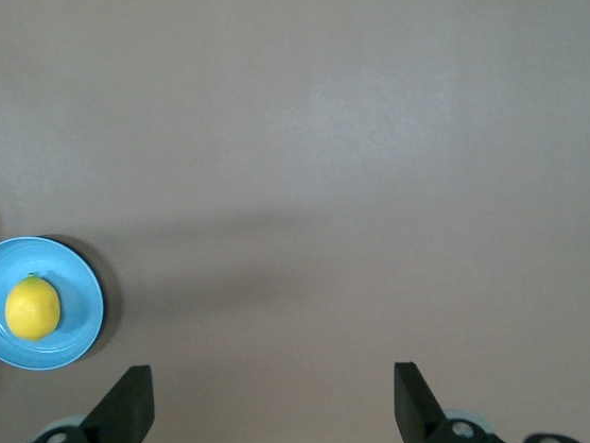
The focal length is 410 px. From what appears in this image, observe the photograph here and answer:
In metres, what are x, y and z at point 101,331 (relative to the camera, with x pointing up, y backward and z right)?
(-0.166, -0.618, -0.290)

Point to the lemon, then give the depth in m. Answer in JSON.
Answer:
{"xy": [32, 308], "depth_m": 0.552}

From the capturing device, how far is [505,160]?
57.4cm

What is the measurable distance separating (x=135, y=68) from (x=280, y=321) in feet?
1.358

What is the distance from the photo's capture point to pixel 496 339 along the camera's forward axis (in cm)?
60.8

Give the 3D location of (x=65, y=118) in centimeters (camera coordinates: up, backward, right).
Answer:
(14.5, -57.9, -32.4)

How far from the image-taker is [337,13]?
1.814 ft

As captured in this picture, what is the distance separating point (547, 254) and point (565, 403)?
0.238m

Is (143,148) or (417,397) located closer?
(417,397)

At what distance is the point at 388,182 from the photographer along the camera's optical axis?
58.1cm

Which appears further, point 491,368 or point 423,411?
point 491,368

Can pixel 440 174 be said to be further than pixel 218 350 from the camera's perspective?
No

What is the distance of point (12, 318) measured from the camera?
1.815 feet

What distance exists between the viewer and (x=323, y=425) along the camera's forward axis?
2.072ft

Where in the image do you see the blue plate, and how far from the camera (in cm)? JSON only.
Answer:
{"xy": [79, 282], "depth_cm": 59.8}

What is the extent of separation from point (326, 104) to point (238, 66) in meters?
0.132

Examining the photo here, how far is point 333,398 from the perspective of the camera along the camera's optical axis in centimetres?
62.6

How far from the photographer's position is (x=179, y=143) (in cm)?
58.0

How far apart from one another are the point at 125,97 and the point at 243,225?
0.243 meters
